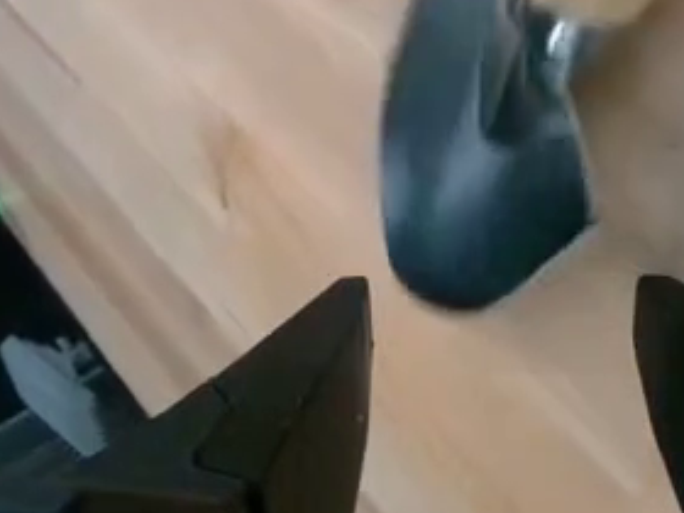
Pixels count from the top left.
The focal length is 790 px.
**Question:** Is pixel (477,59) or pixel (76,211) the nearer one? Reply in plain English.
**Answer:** Should be pixel (477,59).

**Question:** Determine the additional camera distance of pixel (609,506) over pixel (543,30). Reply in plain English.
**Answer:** Close to 5.3 cm.

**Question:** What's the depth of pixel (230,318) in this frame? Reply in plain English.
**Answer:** 25.8 cm from the camera.

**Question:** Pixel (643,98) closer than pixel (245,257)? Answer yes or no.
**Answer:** Yes

